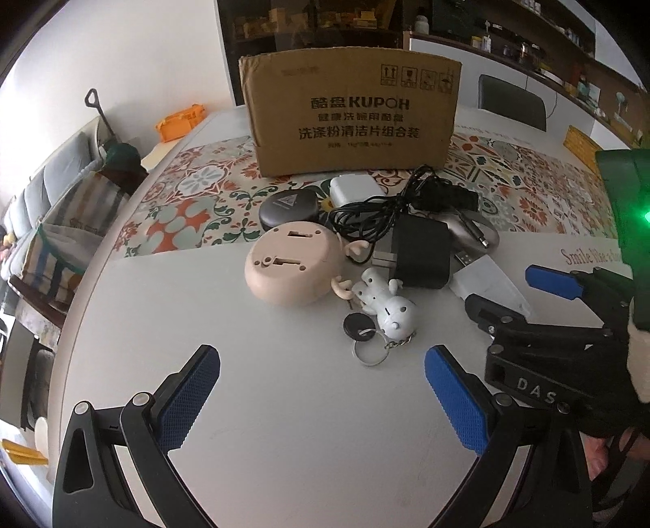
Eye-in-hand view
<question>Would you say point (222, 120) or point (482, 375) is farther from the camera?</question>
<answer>point (222, 120)</answer>
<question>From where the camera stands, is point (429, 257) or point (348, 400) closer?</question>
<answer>point (348, 400)</answer>
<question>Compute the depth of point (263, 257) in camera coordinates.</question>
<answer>around 166 millimetres</answer>
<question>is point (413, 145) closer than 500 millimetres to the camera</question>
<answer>yep</answer>
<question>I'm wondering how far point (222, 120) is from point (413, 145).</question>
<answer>around 493 millimetres</answer>
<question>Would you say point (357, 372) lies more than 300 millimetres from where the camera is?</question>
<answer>nope</answer>
